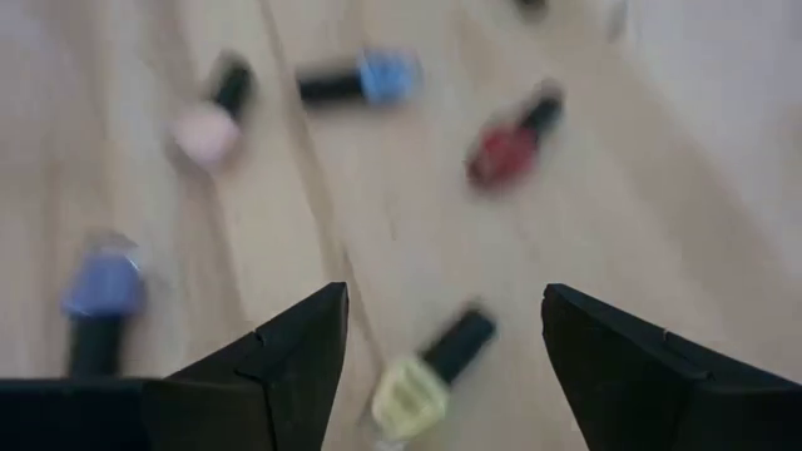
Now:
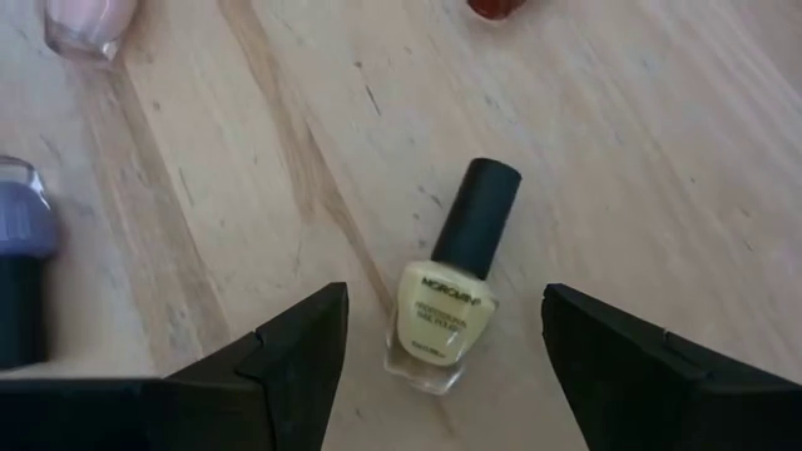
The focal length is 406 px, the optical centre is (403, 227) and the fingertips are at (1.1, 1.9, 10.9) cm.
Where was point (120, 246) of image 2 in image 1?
[186, 313]
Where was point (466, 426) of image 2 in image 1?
out of view
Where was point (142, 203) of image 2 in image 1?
[210, 285]
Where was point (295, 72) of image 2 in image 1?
[340, 208]
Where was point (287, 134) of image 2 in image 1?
[328, 252]
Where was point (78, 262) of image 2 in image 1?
[153, 324]
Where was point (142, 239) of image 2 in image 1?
[204, 311]
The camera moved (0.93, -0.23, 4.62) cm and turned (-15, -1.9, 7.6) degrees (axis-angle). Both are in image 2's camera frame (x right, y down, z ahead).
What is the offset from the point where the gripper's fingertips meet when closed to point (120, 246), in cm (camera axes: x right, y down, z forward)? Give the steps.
In image 1: (186, 313)
Lens distortion: small
Corrected for the turn = (186, 313) rotated by (15, 1.9, -7.6) degrees = (215, 231)
Parallax in x = 215 - 120 = 95 px
Pixels from centre = 215 - 403 = -188 px
Depth = (focal length * move right - pixels from centre * move ahead) / parallax = (406 * 0.93 - (-188) * 4.62) / 95 = (377.58 - (-868.56)) / 95 = 1246.14 / 95 = 13.1 cm
Right of the camera = (x - centre x) * depth / focal length = (120 - 403) * 13.1 / 406 = -9.1 cm
Down from the camera = (y - centre y) * depth / focal length = (246 - 227) * 13.1 / 406 = 0.6 cm
From the fingertips = (right, down, depth) - fingertips = (-9.1, 0.6, 13.1) - (1.1, 1.9, 10.9) = (-10.2, -1.3, 2.2) cm
Between the fingers? no
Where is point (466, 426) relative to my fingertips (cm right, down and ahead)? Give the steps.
In image 1: out of view, so can't triangulate
Estimated depth: about 11.3 cm
Right of the camera = (x - centre x) * depth / focal length = (466 - 403) * 11.3 / 406 = 1.8 cm
Down from the camera = (y - centre y) * depth / focal length = (426 - 227) * 11.3 / 406 = 5.5 cm
From the fingertips = (right, down, depth) - fingertips = (1.8, 5.5, 11.3) - (1.1, 1.9, 10.9) = (0.7, 3.6, 0.4) cm
Between the fingers? no
